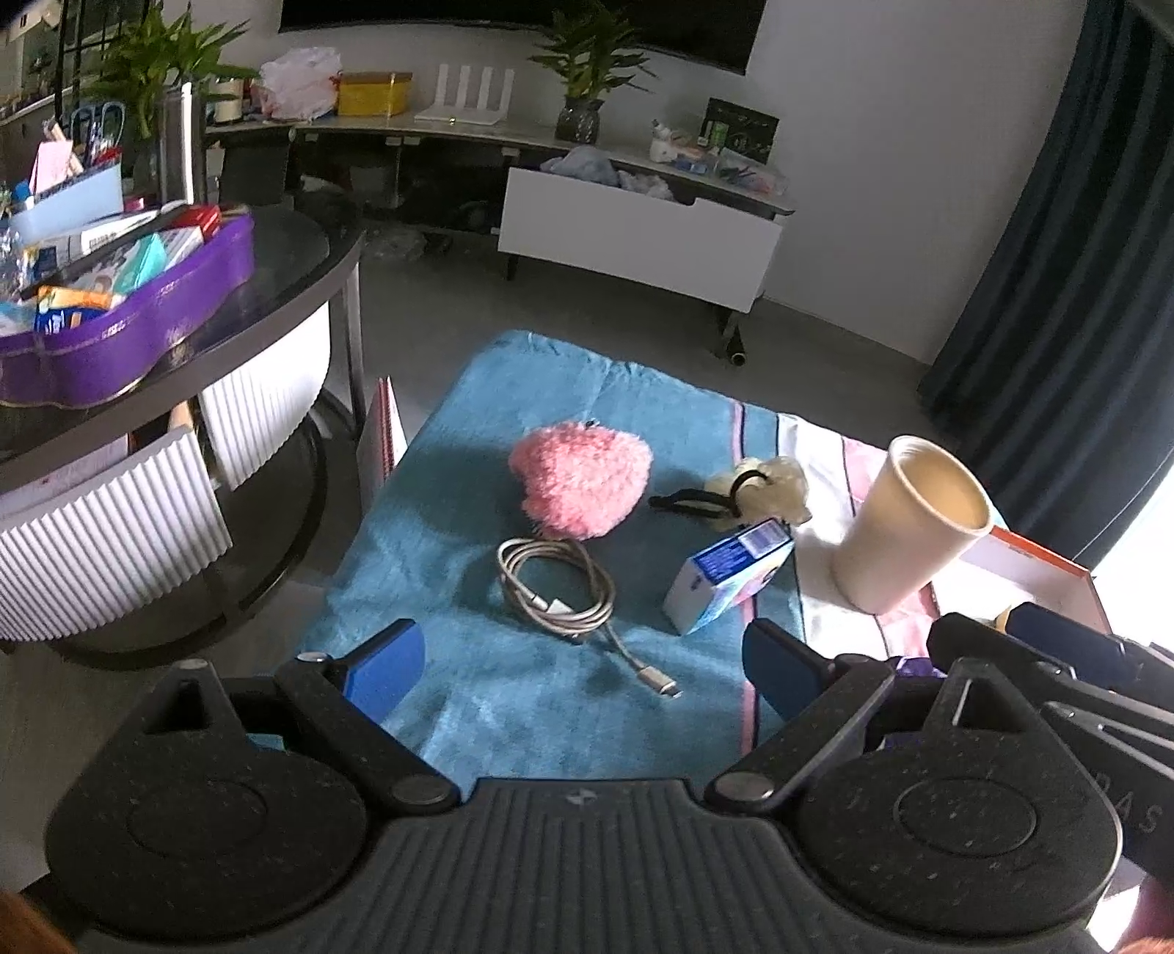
If a person has spotted the pink fluffy pouch, is looking rightward in the picture the right advice for finding the tall cream cup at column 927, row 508?
Answer:
Yes
If the pink fluffy pouch were slid straight toward the tall cream cup, would it move left or right across the image?
Answer:
Right
